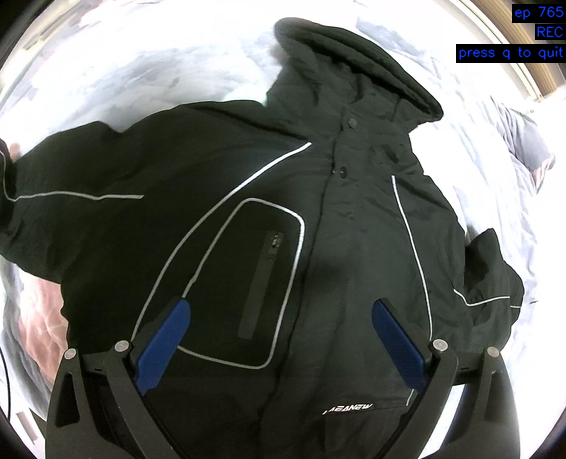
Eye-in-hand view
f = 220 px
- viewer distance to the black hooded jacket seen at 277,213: 9.0 inches
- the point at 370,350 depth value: 8.6 inches
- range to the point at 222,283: 8.0 inches
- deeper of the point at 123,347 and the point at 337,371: The point at 337,371
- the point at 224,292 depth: 7.9 inches
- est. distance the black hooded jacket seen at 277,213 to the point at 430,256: 8.6 inches
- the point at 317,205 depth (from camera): 9.4 inches
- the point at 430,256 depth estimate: 10.1 inches
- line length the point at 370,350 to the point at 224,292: 7.0 inches
